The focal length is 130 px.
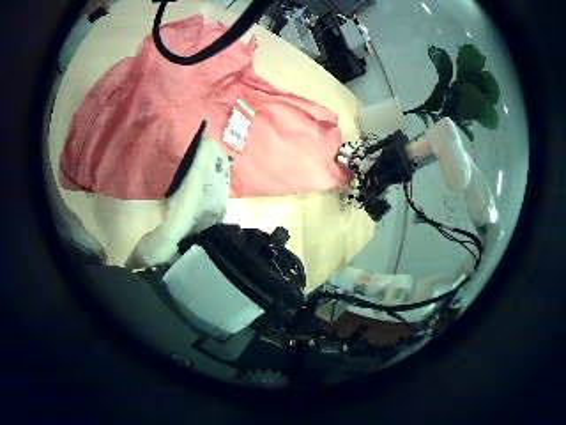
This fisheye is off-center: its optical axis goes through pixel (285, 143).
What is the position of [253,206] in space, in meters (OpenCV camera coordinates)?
(-0.055, 0.110, 0.219)

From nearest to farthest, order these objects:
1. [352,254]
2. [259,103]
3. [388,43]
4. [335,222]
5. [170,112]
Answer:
[170,112]
[259,103]
[335,222]
[352,254]
[388,43]

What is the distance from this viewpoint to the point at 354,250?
1.367ft

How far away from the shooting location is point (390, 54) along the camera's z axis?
931 millimetres

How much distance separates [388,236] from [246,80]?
1.434m

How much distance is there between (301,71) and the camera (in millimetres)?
378

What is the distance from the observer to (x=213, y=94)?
0.165 meters

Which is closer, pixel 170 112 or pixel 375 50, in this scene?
pixel 170 112

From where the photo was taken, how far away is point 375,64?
1075 mm

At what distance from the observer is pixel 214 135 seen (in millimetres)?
160

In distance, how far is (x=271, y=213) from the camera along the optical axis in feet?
0.779

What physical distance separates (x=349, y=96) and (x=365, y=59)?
108.0 centimetres

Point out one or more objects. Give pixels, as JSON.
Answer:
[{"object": "green plant", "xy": [460, 80]}]

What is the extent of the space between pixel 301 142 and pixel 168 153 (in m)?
0.245

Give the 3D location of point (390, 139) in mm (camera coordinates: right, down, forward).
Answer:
(267, -11, 286)

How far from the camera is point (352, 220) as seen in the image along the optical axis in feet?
1.395

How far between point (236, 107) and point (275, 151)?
10.2cm

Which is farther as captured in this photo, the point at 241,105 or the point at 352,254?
the point at 352,254
